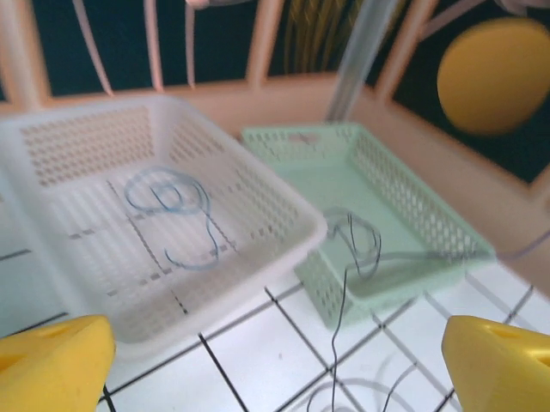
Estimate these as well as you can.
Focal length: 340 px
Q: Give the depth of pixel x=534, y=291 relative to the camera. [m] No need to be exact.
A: 0.55
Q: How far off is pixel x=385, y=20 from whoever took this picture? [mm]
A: 665
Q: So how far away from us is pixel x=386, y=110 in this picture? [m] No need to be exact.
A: 0.73
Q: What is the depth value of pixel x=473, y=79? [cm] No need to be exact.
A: 59
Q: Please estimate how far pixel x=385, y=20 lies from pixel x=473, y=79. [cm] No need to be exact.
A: 21
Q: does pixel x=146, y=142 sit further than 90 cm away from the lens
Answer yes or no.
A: No.
